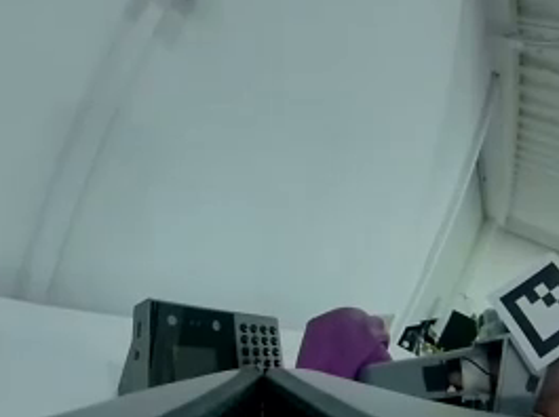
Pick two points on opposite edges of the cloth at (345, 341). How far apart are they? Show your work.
Actual size: about 8.2 cm
Opposite edges: (305, 334), (392, 351)
Size in the image = sqrt((392 - 305)^2 + (351 - 334)^2) = 89 px
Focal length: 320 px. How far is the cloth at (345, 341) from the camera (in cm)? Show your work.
Distance from the camera = focal length * actual size / size in the image = 320 * 8.2 / 89 = 29.5 cm
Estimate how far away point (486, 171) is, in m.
3.41
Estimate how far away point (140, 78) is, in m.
0.39
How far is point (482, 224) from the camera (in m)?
5.02
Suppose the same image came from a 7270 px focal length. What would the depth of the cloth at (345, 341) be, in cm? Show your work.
Distance from the camera = focal length * actual size / size in the image = 7270 * 8.2 / 89 = 669.8 cm
